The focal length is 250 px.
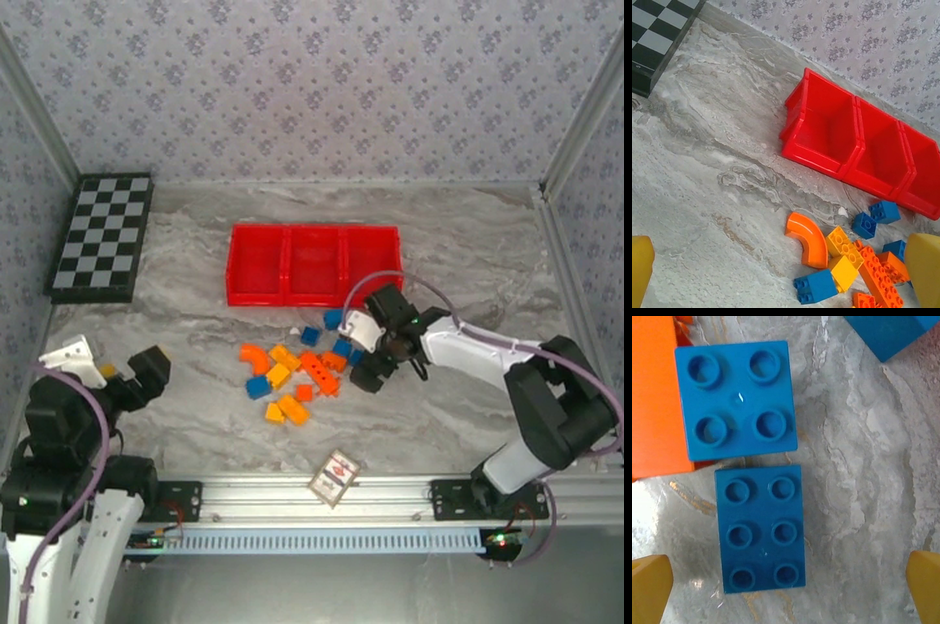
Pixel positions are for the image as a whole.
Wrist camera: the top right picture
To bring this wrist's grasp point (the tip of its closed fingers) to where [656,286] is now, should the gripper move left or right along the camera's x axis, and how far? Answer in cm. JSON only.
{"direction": "left", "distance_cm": 13.3}

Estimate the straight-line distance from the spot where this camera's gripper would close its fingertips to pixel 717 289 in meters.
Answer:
0.24

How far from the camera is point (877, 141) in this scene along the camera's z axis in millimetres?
583

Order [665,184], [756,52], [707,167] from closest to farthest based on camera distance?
1. [665,184]
2. [707,167]
3. [756,52]

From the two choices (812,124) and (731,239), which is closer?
(731,239)

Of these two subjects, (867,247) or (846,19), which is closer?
(867,247)

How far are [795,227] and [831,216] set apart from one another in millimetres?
87

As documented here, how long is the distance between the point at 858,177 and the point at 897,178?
0.09 meters

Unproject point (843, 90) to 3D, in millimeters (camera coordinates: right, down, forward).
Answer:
(114, -127, 505)

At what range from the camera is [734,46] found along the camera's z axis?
1.761 feet

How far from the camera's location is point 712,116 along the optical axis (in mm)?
408

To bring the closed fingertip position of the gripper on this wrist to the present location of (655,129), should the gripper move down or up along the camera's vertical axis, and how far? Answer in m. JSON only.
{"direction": "up", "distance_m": 0.070}

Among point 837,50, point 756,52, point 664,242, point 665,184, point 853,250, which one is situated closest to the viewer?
point 664,242

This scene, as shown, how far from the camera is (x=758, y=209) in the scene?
1.192ft

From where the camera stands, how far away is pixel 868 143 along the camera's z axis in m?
0.59

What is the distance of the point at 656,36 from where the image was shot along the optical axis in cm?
38.1

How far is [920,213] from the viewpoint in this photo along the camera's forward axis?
512mm

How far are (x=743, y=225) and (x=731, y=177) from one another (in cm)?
7.2

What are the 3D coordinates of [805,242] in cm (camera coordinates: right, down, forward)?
(2.8, 12.6, 35.9)

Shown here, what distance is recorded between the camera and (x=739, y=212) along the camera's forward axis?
0.35m

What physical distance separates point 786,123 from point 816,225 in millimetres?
193

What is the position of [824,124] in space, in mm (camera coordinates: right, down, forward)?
(83, -64, 546)

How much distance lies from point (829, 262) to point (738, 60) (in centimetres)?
41.6

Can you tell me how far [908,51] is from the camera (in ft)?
2.19

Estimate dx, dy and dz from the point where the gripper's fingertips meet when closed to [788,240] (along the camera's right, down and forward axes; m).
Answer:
(0.006, 0.089, 0.269)

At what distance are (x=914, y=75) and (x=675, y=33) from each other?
0.63 metres

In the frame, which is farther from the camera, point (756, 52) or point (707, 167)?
point (756, 52)
